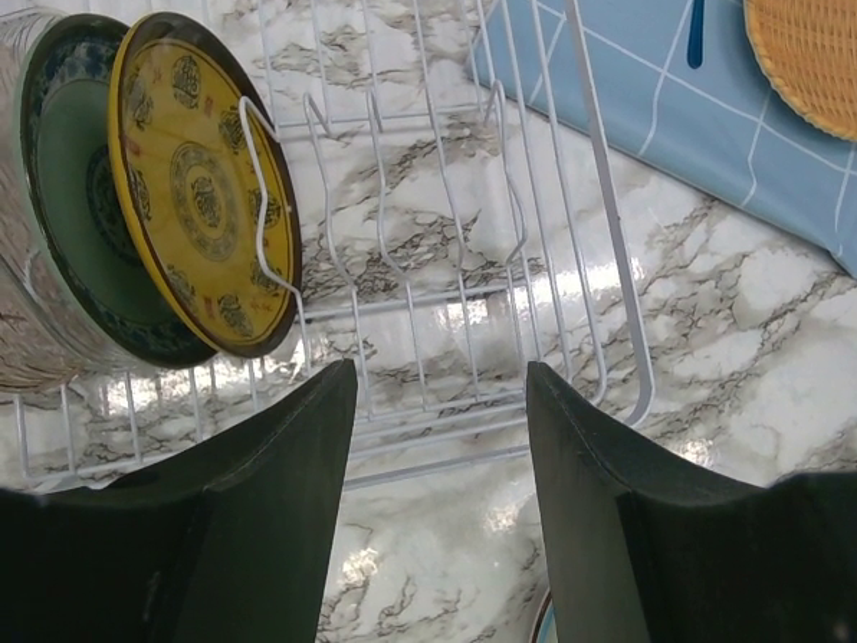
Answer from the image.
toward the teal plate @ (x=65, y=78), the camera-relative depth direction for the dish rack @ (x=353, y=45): closer
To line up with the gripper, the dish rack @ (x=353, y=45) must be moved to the right in this image.
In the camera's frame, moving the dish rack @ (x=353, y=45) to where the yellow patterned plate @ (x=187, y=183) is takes 50 millimeters left, 112 millimeters down and 112 millimeters back.
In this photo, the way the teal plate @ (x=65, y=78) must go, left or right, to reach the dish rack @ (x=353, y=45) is right.
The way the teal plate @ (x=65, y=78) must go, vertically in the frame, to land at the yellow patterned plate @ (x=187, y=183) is down.
